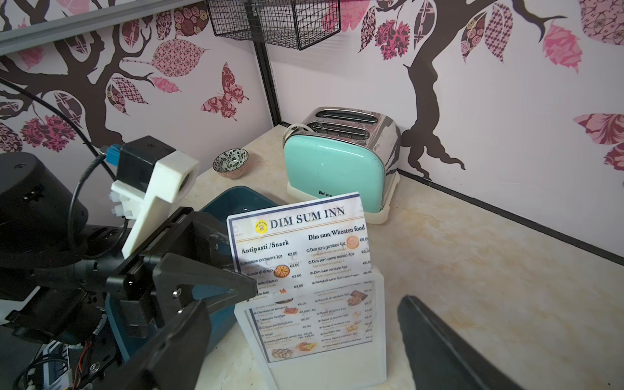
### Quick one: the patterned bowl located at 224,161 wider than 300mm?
no

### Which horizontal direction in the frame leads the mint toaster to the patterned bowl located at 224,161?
left

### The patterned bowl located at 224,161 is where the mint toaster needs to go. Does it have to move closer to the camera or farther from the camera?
farther

